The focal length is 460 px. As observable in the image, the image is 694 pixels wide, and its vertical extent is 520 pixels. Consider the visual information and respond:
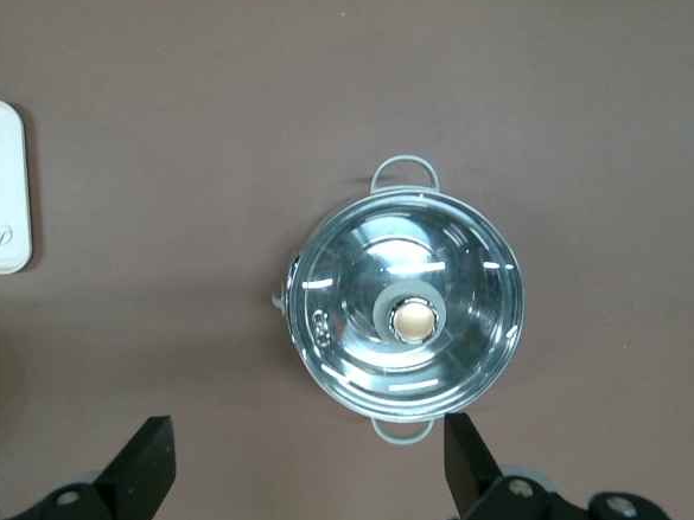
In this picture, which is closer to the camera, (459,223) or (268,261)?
(459,223)

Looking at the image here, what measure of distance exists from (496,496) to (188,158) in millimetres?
564

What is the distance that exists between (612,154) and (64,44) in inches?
27.84

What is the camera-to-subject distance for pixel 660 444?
0.633 metres

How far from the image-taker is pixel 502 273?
0.509 meters

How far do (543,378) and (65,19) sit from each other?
771 mm

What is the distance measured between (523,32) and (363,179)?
26.9 cm

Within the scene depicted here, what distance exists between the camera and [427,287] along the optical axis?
448 millimetres

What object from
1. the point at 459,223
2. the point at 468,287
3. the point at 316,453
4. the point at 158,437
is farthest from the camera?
the point at 316,453

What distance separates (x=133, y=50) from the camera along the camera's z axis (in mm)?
564

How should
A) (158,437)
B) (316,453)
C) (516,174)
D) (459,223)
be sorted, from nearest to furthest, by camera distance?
(158,437) → (459,223) → (516,174) → (316,453)

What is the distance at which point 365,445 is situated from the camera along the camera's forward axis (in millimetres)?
629

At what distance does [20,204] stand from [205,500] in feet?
1.533

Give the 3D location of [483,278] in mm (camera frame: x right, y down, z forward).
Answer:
(156, 22, 528)

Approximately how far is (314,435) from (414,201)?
35.1 centimetres

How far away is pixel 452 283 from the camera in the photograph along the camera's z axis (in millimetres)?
561

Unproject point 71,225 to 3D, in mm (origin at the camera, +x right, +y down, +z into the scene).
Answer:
(-359, -45, 588)

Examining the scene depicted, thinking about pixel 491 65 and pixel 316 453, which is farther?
pixel 316 453

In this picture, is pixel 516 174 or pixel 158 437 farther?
pixel 516 174

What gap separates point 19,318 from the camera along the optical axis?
60.1 centimetres

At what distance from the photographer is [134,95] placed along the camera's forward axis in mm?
570

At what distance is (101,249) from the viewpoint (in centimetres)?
59.2

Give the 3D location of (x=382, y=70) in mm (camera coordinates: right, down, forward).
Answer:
(44, -237, 571)
